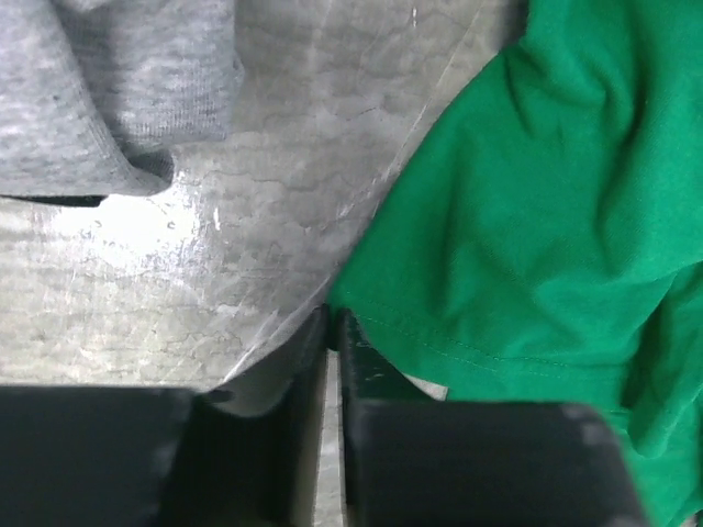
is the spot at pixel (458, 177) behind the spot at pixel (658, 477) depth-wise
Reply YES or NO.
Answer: NO.
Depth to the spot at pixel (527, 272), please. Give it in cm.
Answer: Around 13.2 centimeters.
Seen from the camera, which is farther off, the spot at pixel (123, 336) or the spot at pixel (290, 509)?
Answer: The spot at pixel (123, 336).
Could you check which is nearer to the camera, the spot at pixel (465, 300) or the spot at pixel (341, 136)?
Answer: The spot at pixel (341, 136).
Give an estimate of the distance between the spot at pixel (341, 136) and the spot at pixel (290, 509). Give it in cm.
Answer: Around 9.6 centimeters.
